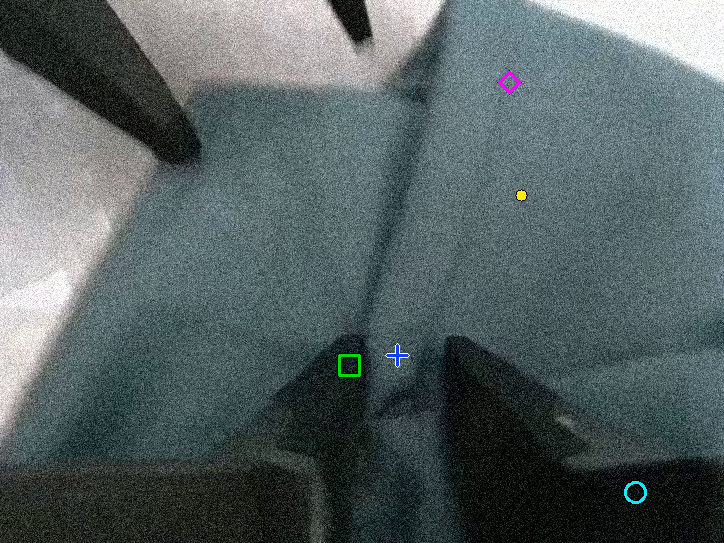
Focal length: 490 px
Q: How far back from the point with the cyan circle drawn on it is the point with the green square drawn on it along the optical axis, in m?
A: 0.050 metres
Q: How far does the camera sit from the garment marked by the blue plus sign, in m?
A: 0.112 metres
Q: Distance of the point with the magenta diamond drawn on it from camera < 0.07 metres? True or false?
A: false
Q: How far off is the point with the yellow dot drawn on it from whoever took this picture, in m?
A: 0.125 metres
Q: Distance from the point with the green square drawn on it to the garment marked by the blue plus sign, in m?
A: 0.025 metres
